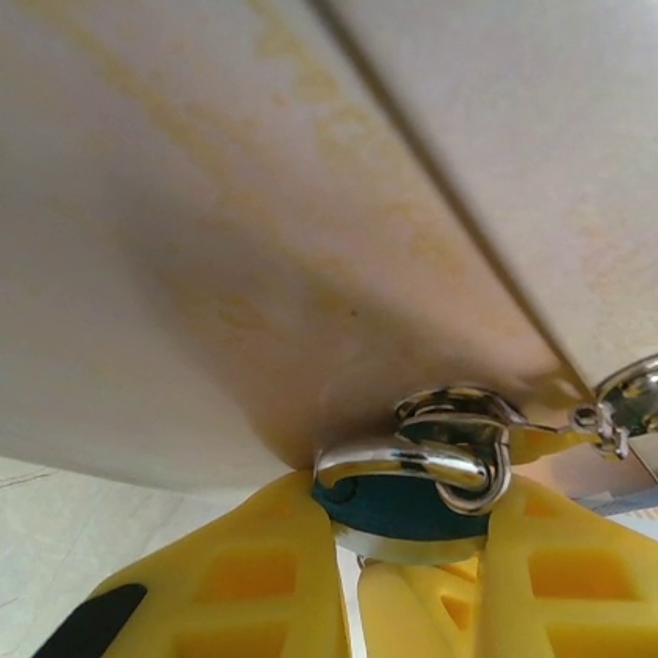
### Is the small blue padlock at pixel <390, 511> positioned less than 0.04 m from the arm's fingertips? Reply YES or NO.
YES

